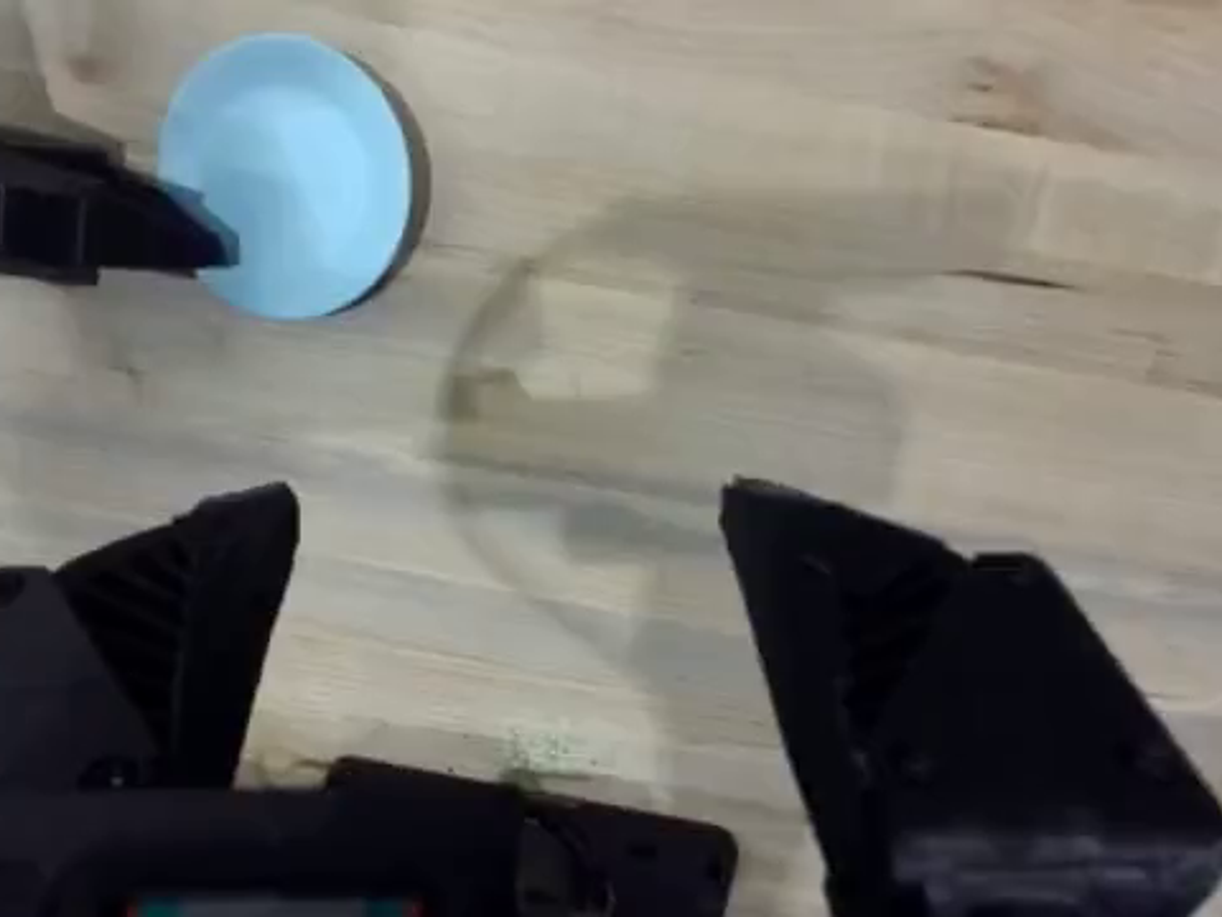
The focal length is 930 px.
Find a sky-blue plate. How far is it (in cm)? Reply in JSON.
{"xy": [281, 131], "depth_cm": 39.3}
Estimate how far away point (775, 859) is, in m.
0.452
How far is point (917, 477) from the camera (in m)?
0.413
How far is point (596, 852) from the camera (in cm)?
43.7
